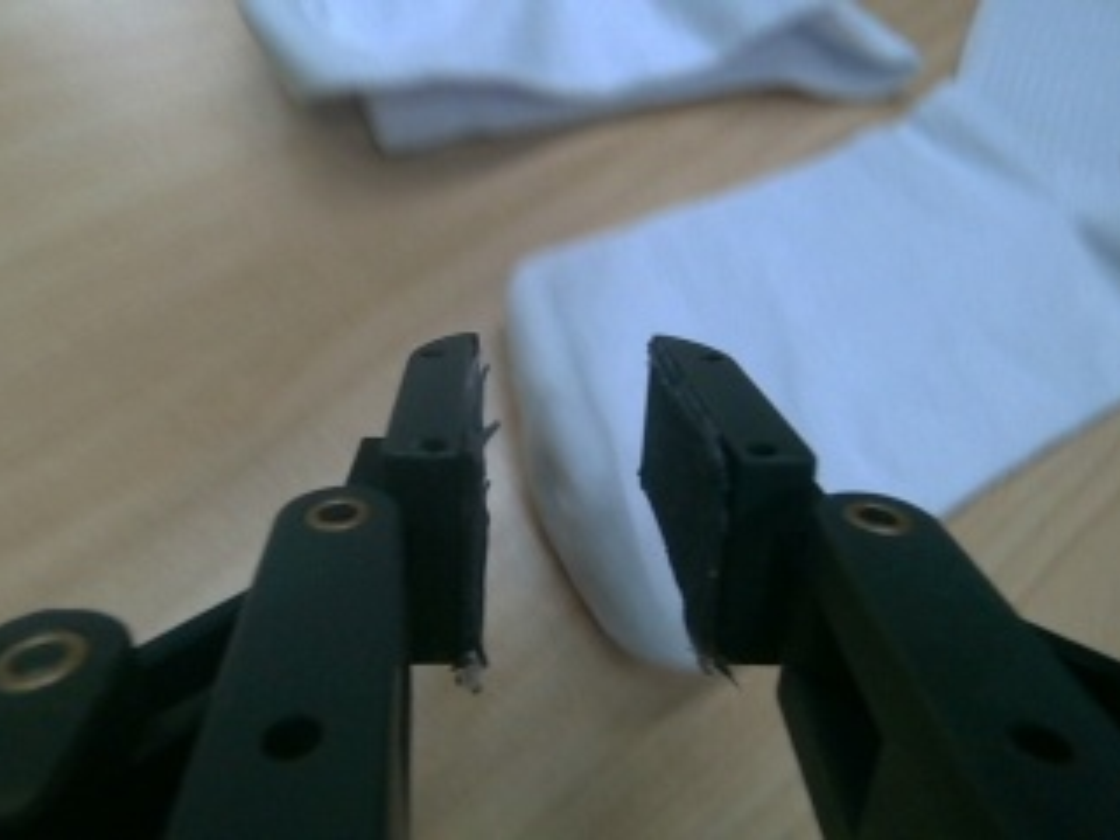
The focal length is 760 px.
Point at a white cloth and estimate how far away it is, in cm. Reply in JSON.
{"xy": [467, 68], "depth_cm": 17.4}
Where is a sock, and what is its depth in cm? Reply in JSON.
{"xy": [974, 278], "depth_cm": 16.9}
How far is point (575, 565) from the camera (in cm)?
13.2
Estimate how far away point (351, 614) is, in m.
0.06
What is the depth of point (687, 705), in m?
0.13
